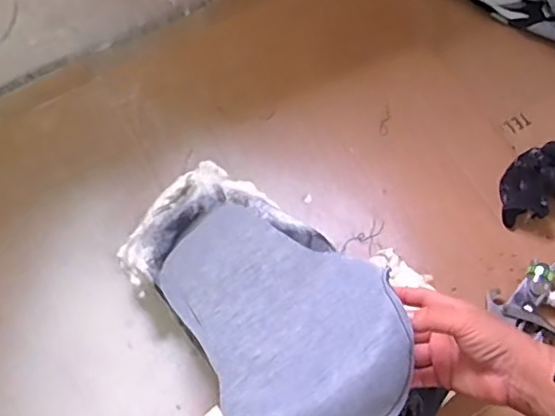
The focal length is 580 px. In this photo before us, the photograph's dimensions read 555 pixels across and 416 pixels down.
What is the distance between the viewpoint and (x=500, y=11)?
0.80 meters

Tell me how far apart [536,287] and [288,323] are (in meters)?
0.28

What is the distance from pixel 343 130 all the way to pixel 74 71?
1.260ft

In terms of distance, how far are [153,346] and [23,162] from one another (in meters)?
0.30

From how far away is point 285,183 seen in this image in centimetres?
71.3

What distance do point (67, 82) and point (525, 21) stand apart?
63.8cm

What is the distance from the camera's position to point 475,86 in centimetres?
73.3

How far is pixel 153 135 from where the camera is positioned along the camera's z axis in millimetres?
776

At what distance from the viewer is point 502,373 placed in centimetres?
44.2

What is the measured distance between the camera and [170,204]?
661 mm

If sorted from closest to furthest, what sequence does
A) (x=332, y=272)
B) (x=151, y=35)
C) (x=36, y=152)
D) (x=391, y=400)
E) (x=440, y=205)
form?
(x=391, y=400) < (x=332, y=272) < (x=440, y=205) < (x=36, y=152) < (x=151, y=35)

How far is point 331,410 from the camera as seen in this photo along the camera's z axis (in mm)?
442

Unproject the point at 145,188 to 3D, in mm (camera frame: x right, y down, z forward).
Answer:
(-158, -24, 746)

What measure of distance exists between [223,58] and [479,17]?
14.18 inches

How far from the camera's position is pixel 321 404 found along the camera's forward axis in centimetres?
44.4

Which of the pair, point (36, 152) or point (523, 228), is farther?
point (36, 152)

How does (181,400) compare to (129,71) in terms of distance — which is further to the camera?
(129,71)

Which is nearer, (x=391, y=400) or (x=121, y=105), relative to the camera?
(x=391, y=400)

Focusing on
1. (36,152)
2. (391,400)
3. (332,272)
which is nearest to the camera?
(391,400)

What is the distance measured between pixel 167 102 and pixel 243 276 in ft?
1.10

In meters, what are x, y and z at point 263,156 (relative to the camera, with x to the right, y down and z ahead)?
(-0.014, -0.064, 0.733)

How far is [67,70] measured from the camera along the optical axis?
85.0 cm

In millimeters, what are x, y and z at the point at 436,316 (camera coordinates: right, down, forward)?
(132, 89, 465)
